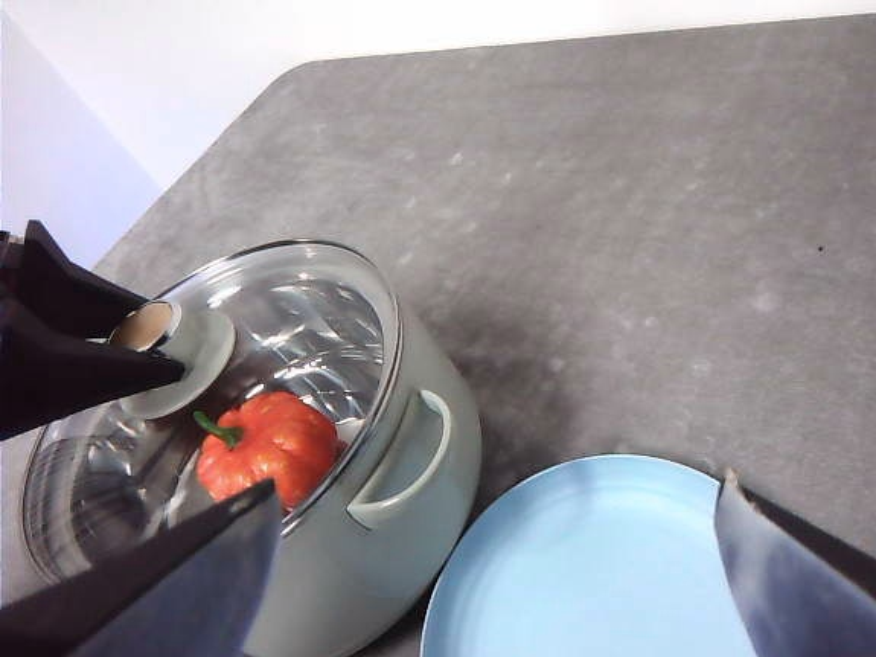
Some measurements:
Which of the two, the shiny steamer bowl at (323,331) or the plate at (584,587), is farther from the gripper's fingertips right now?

shiny steamer bowl

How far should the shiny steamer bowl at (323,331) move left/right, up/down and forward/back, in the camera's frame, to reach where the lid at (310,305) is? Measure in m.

left by 0.006 / up by 0.017 / back by 0.013

